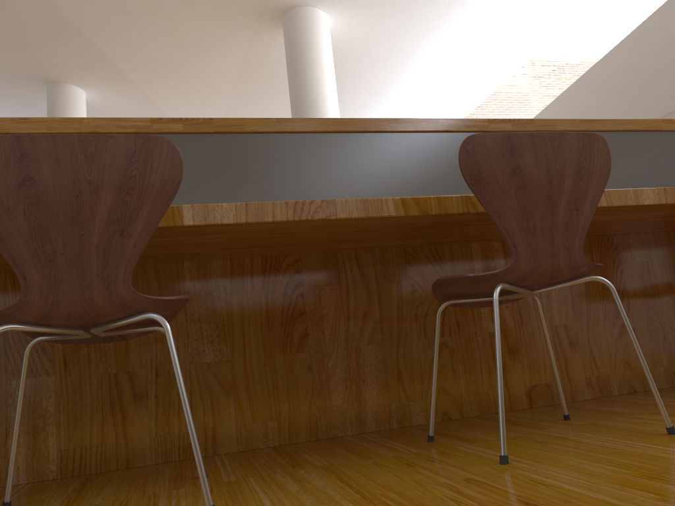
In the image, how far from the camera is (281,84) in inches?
261

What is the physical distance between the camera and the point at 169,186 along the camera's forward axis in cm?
109

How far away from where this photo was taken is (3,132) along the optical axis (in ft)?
5.55

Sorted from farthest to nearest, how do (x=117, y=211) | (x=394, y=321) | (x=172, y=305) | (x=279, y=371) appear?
1. (x=394, y=321)
2. (x=279, y=371)
3. (x=172, y=305)
4. (x=117, y=211)

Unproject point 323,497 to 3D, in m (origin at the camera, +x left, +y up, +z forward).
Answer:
(0.03, -0.43, 1.03)

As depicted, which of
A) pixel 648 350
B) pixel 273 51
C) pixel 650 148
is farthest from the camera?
pixel 273 51

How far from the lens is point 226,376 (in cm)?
169

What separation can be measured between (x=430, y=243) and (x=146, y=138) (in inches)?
40.9

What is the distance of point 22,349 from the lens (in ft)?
5.14

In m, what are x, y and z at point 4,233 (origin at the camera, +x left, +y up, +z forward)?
(0.58, 0.03, 1.01)

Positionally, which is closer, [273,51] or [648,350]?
[648,350]

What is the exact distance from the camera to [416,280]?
189 centimetres

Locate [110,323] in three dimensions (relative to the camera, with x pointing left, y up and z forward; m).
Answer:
(0.43, -0.13, 1.10)

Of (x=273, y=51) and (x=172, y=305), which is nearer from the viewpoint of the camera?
(x=172, y=305)

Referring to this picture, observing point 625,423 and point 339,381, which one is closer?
point 625,423

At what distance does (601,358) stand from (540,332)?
0.25 m

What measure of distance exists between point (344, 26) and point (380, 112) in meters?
1.92

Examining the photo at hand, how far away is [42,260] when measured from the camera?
1.03 m

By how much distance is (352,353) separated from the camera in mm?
1793

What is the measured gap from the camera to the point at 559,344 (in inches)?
78.0

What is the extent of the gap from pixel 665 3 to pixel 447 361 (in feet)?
9.90

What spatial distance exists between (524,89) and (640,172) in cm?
322

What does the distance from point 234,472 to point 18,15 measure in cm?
563
